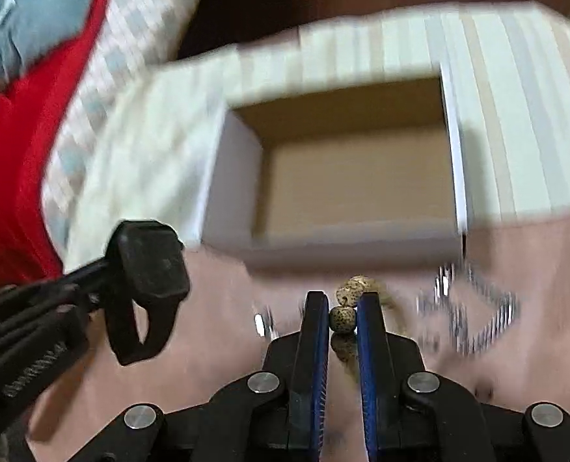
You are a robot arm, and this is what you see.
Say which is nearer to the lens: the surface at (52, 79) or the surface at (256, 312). surface at (256, 312)
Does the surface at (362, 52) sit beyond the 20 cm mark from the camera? Yes.
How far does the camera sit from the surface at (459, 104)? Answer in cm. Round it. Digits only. 31
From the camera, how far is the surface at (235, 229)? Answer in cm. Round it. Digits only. 32
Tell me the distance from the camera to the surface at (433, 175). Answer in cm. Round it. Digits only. 29
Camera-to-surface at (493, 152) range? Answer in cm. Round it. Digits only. 28
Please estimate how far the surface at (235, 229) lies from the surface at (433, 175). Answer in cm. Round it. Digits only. 16
